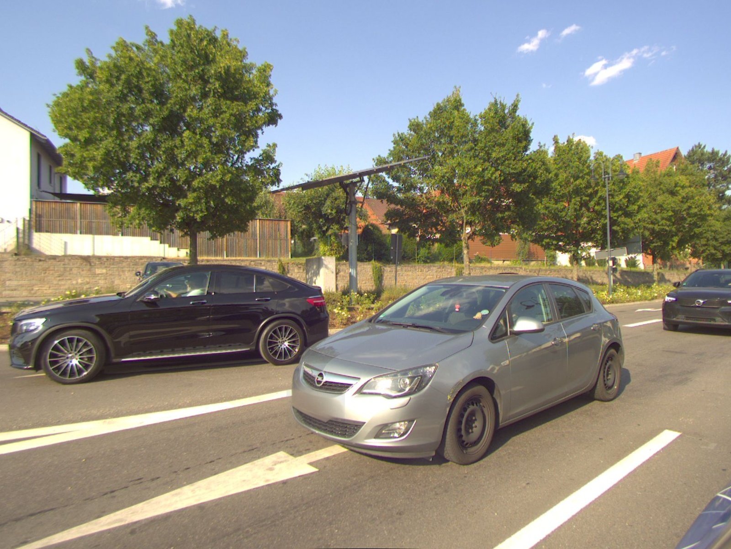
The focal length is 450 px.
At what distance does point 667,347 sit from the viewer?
8.95 metres

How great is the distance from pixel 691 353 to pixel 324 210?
22446 mm

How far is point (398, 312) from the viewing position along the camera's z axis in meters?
5.14

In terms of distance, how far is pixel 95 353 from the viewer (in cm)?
618

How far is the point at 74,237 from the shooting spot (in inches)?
1004

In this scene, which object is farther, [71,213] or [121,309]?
[71,213]

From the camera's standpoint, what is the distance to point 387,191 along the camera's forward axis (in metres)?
17.8

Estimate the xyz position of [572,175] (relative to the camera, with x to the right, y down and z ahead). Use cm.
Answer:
(1072, -491, 2343)

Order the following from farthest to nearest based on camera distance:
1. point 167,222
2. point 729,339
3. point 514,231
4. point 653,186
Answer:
point 653,186 → point 514,231 → point 167,222 → point 729,339

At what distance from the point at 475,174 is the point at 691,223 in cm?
2333

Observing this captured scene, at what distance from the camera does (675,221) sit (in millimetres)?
32037

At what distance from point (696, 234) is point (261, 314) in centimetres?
3315

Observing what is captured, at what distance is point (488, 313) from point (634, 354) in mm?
5398

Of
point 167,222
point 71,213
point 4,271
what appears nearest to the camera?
point 167,222

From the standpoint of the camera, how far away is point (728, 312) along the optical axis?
1067cm

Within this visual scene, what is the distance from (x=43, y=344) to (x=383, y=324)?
178 inches

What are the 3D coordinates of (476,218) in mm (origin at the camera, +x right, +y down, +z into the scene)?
(3961, -1927, 16165)

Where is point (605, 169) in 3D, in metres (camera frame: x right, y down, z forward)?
(12.27, -5.18, 23.10)

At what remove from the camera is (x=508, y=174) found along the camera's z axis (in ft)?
50.9

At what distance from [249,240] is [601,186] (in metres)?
20.6

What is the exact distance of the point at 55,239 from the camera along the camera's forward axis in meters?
25.1

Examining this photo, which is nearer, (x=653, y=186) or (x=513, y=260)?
(x=653, y=186)
